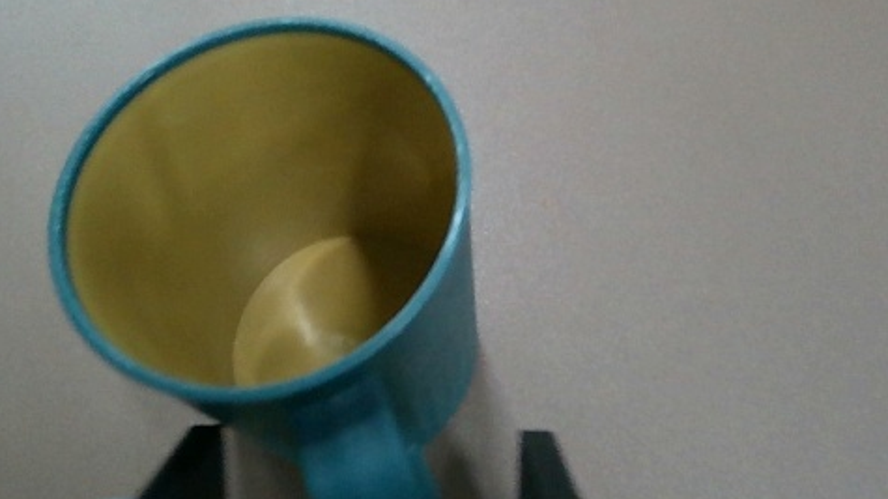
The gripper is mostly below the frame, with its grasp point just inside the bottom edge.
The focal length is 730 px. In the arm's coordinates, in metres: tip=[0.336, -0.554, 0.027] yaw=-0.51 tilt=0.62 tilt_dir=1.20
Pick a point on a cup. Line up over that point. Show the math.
Cup: pixel (258, 213)
Spot straight below the gripper: (371, 485)
Offset right in the picture ≈ -0.033 m
Offset up in the picture ≈ 0.073 m
Picture right, in the arm's axes = (cos(yaw), sin(yaw)) = (cos(-0.51), sin(-0.51)) = (0.873, -0.488)
Picture up, in the arm's axes = (-sin(yaw), cos(yaw)) = (0.488, 0.873)
Move = offset right × picture right + offset up × picture up = -0.033 × (0.873, -0.488) + 0.073 × (0.488, 0.873) = (0.007, 0.080) m
Goal = tip + move = (0.336, -0.554) + (0.007, 0.080) = (0.343, -0.474) m
Length of the move = √(0.007² + 0.080²) = 0.080 m
Lined up before moving (within 0.02 m)? 0.080 ≥ 0.02, so no
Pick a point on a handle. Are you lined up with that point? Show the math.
Handle: pixel (371, 484)
Spot straight below the gripper: (371, 485)
Offset right in the picture ≈ 0.008 m
Offset up in the picture ≈ -0.007 m
Picture right, in the arm's axes = (cos(yaw), sin(yaw)) = (cos(-0.51), sin(-0.51)) = (0.873, -0.488)
Picture up, in the arm's axes = (-sin(yaw), cos(yaw)) = (0.488, 0.873)
Move = offset right × picture right + offset up × picture up = 0.008 × (0.873, -0.488) + (-0.007) × (0.488, 0.873) = (0.004, -0.010) m
Goal = tip + move = (0.336, -0.554) + (0.004, -0.010) = (0.340, -0.564) m
Length of the move = √(0.004² + (-0.010)²) = 0.011 m
Lined up (within 0.02 m)? 0.011 < 0.02, so yes
